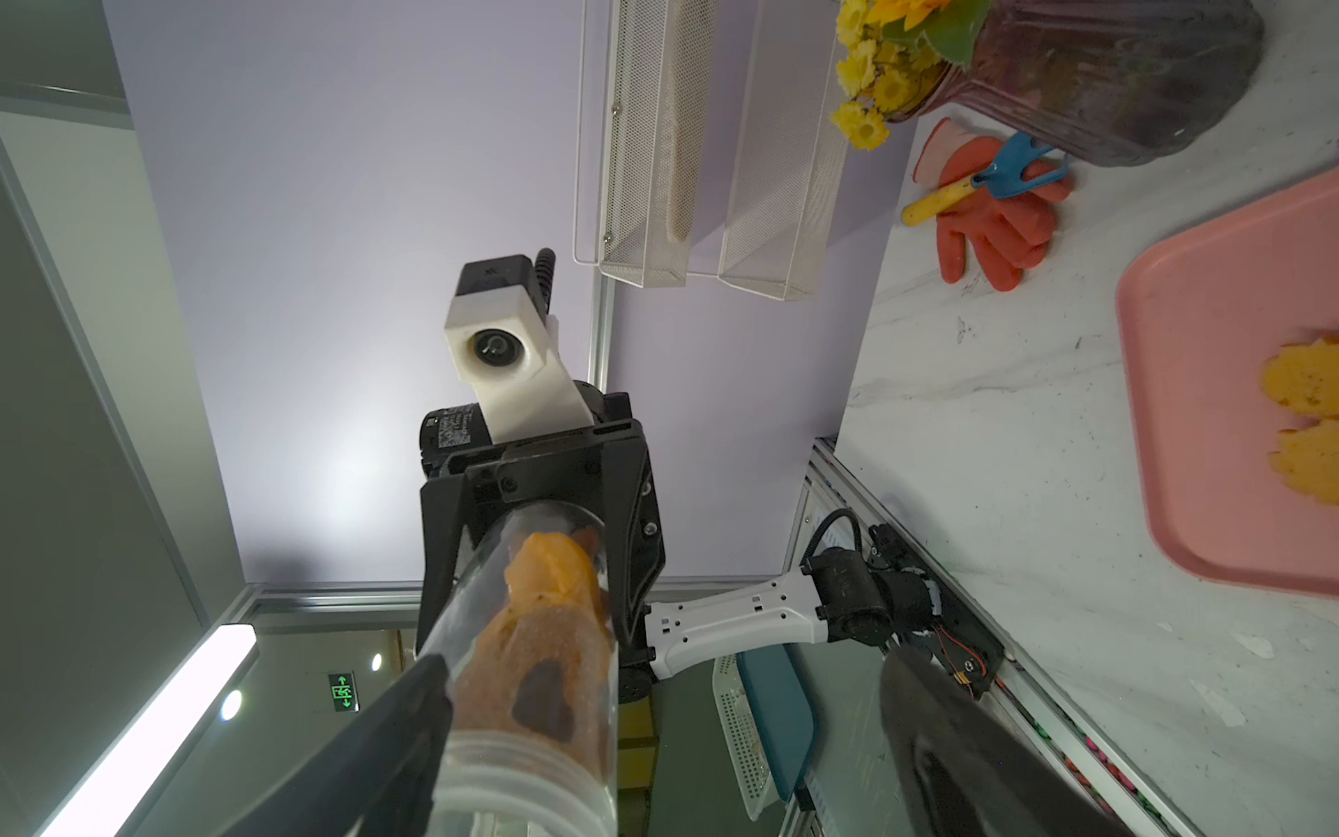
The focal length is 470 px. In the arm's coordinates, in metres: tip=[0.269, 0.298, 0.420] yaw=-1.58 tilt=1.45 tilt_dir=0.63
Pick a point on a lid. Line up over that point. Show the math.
Lid: at (528, 786)
Going straight down, the gripper lands: right of the image
Error right in the image ≈ -0.019 m
Error up in the image ≈ -0.019 m
Image right, in the arm's axes = (cos(yaw), sin(yaw)) = (cos(-1.58), sin(-1.58)) = (-0.009, -1.000)
Image up, in the arm's axes = (-sin(yaw), cos(yaw)) = (1.000, -0.009)
Move = error right · image right + error up · image up = -0.019 · (-0.009, -1.000) + (-0.019) · (1.000, -0.009) = (-0.019, 0.019) m
New position = tip + move = (0.269, 0.298) + (-0.019, 0.019) = (0.250, 0.317) m
Distance to move = √((-0.019)² + 0.019²) = 0.027 m
Lined up before moving (within 0.02 m)? 0.027 ≥ 0.02, so no
